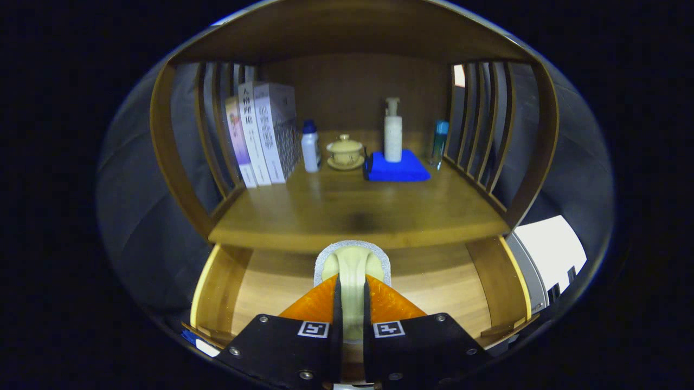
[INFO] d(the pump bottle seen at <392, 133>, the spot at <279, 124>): 25.2 centimetres
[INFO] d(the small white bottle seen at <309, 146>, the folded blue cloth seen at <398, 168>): 20.0 centimetres
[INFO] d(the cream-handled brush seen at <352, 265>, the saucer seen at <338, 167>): 29.8 centimetres
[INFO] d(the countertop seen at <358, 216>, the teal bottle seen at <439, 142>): 30.2 centimetres
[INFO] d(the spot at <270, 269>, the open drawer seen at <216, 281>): 12.2 centimetres
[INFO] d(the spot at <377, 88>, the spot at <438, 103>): 18.0 centimetres
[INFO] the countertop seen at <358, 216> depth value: 27.5 centimetres
